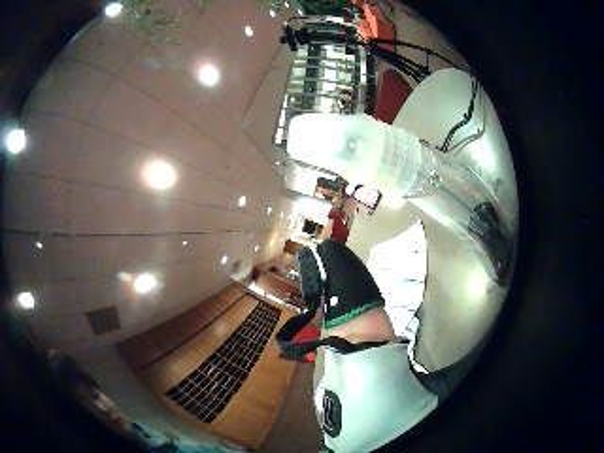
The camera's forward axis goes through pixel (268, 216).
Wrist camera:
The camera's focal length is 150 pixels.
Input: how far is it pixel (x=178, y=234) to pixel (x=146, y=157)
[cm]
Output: 128.4 centimetres
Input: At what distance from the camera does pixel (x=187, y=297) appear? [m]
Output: 2.772 metres
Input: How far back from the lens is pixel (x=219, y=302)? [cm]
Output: 366.6 centimetres
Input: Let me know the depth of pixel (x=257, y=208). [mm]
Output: 4211 millimetres
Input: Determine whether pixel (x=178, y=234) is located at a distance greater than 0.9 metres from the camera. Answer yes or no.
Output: yes
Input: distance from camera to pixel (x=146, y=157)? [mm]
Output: 1277 millimetres
